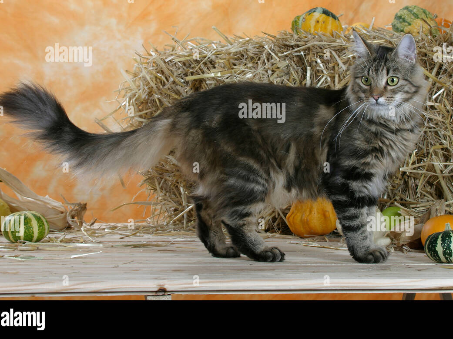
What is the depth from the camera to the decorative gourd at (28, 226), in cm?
258.6
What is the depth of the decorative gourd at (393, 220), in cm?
266.2
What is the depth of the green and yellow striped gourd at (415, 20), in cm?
320.1
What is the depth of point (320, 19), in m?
3.197
